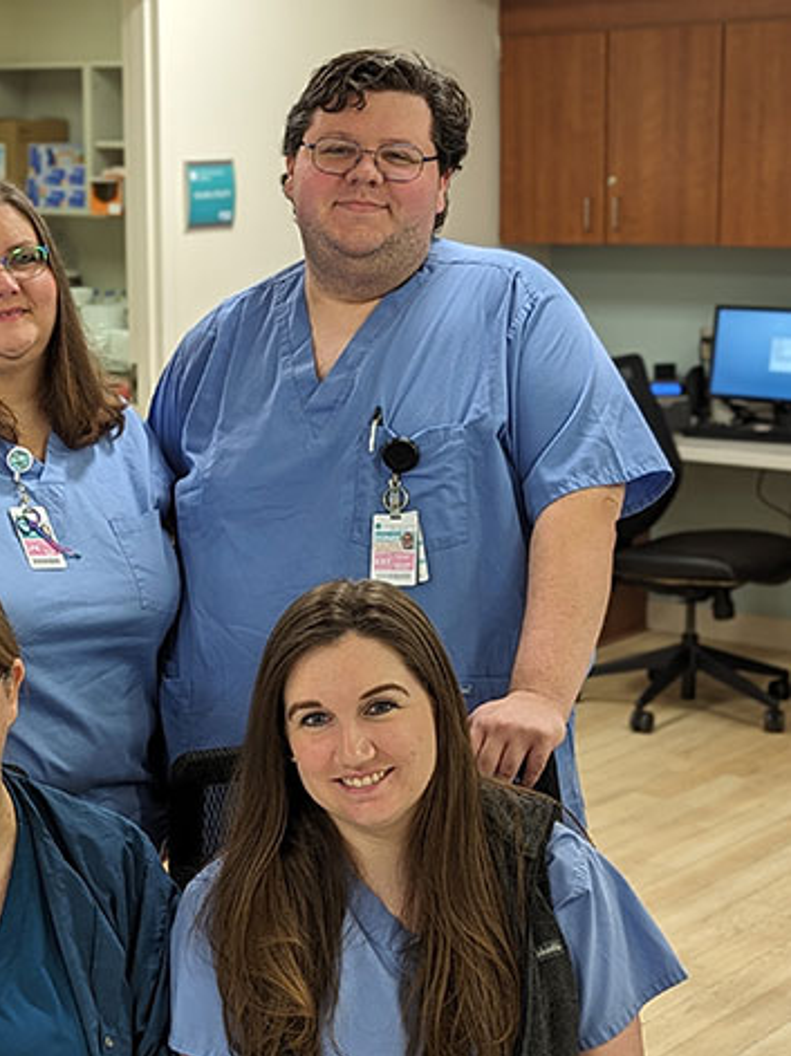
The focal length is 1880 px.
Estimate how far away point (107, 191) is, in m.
5.984
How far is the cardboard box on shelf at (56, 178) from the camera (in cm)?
618.4
